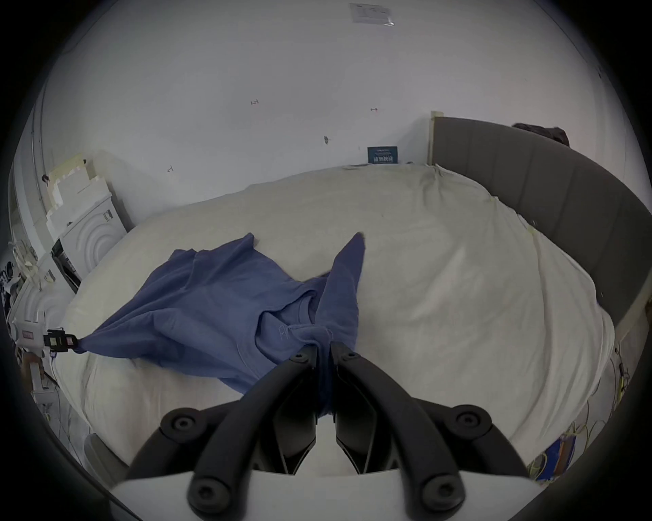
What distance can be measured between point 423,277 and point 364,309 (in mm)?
129

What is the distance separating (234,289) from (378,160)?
1.022 m

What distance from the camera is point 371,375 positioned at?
70mm

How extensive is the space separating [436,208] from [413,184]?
199 millimetres

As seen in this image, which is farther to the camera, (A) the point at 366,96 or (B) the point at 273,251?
(A) the point at 366,96

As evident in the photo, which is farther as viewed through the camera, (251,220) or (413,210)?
(251,220)

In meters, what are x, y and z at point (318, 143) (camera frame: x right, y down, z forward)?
(-0.041, -0.629, 0.915)

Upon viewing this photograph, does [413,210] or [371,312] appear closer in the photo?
[371,312]

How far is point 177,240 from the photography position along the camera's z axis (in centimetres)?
57.5

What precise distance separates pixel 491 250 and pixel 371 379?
0.455 meters

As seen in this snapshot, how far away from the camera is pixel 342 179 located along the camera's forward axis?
2.562 ft

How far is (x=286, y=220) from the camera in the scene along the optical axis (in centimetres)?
54.4

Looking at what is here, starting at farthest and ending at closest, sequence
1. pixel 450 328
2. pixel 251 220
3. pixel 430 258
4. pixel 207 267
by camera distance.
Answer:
pixel 251 220 → pixel 207 267 → pixel 430 258 → pixel 450 328

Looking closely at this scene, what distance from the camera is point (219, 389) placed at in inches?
8.62

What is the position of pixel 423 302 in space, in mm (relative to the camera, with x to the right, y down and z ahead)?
(159, 67, 286)

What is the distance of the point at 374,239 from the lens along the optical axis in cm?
42.3

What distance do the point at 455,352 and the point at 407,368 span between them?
7.7 centimetres

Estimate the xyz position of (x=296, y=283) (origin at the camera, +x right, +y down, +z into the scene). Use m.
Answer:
(-0.052, 0.039, 0.336)

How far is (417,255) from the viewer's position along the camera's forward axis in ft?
1.204

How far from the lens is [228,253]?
0.410 metres

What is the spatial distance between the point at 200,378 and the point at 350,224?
0.464m

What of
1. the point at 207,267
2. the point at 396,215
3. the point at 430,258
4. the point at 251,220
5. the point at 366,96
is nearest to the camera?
the point at 430,258

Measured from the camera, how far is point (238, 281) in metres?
0.361
